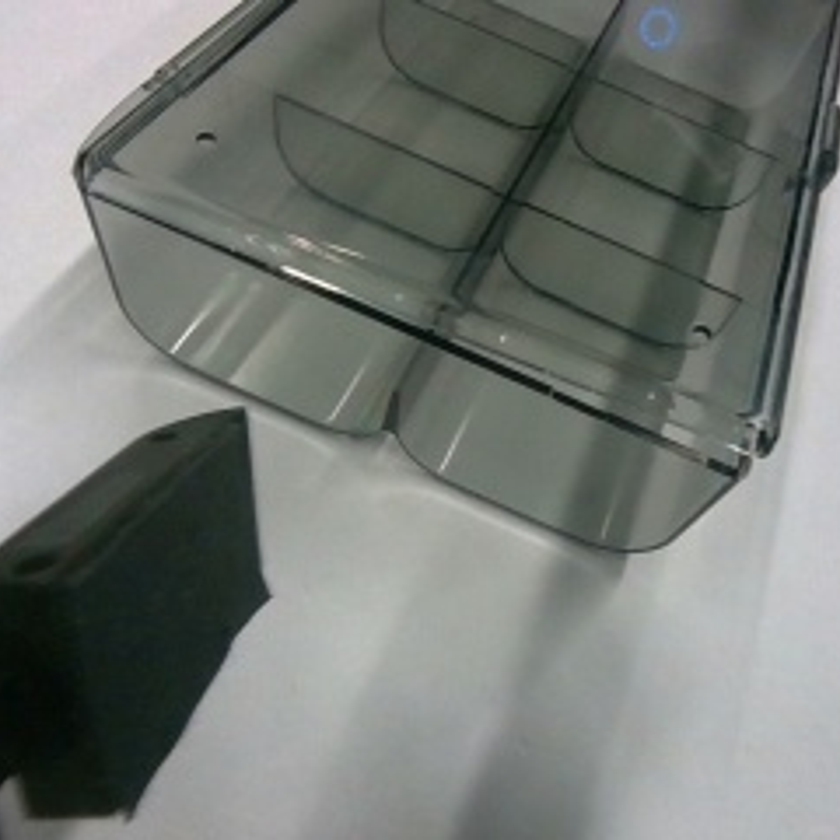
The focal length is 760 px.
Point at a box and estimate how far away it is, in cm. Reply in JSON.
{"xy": [491, 229], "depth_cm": 17.5}
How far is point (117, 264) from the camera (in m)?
0.14
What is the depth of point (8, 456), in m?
0.14
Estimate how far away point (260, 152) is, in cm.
17.9
